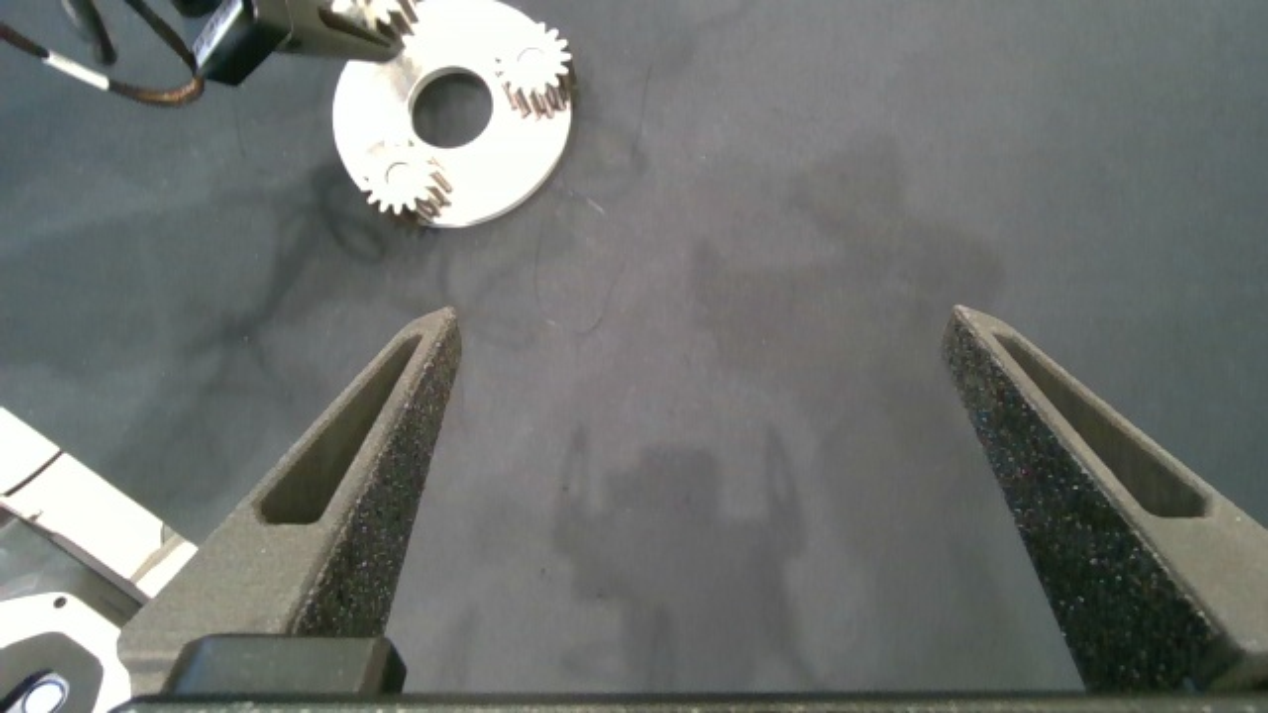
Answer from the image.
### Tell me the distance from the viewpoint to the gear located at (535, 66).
35.5 centimeters

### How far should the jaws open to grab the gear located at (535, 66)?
4.2 centimeters

